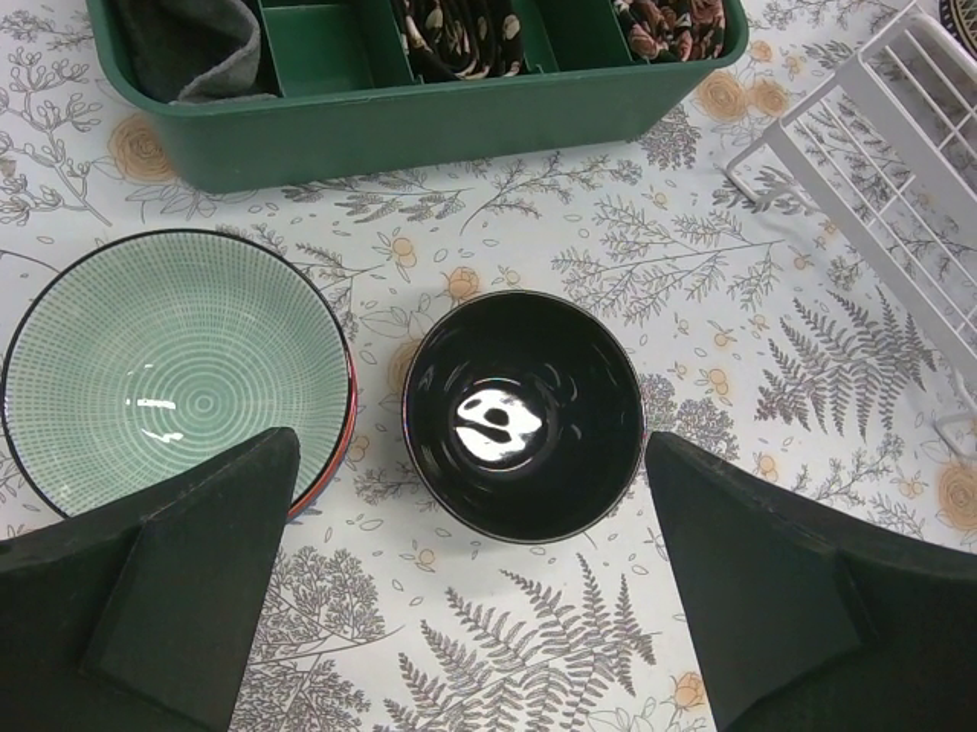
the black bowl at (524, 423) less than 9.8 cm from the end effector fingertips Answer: No
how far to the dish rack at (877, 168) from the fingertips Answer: 39.1 cm
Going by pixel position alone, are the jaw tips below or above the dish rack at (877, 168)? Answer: Below
